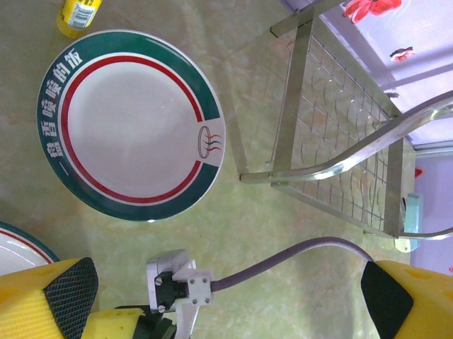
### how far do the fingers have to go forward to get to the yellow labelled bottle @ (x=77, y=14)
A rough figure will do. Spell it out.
twenty centimetres

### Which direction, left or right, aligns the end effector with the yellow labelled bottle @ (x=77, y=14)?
left

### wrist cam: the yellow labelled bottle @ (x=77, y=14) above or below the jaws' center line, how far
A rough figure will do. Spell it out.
seven centimetres up

